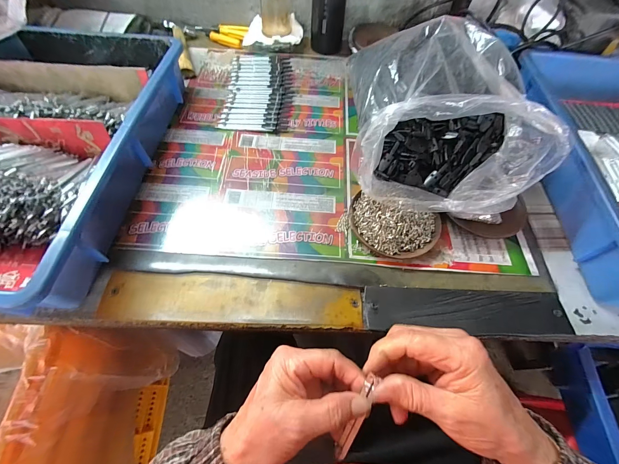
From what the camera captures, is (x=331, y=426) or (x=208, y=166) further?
(x=208, y=166)

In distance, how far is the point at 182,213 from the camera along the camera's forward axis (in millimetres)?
362

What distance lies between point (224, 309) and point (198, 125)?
1.021ft

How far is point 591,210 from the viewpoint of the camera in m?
0.331

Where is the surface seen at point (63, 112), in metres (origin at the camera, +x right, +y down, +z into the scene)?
(-0.304, -0.148, 0.336)

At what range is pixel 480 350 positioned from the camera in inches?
7.34

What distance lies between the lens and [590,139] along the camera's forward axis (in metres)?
0.446

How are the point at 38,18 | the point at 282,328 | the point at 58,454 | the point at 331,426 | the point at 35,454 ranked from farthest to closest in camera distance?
the point at 38,18 > the point at 58,454 > the point at 35,454 > the point at 282,328 > the point at 331,426

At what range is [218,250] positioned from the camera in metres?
0.333

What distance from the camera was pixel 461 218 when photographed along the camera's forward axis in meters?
0.362

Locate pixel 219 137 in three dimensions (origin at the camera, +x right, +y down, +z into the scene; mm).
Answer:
(-145, -152, 436)

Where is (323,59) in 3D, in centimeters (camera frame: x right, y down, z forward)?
(2.9, -35.6, 56.2)

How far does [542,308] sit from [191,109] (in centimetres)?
57.1

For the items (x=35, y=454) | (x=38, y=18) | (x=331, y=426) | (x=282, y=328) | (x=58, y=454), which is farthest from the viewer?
(x=38, y=18)

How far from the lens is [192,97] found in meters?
0.480

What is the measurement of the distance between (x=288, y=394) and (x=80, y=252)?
0.803 feet

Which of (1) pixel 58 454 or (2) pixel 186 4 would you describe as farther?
(2) pixel 186 4

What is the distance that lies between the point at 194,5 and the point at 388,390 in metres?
0.738

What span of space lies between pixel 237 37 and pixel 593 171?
641mm

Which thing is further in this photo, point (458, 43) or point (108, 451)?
point (108, 451)

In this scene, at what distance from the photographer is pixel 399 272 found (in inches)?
13.12

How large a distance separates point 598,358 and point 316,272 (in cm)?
43.5

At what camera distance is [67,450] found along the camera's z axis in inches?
16.60
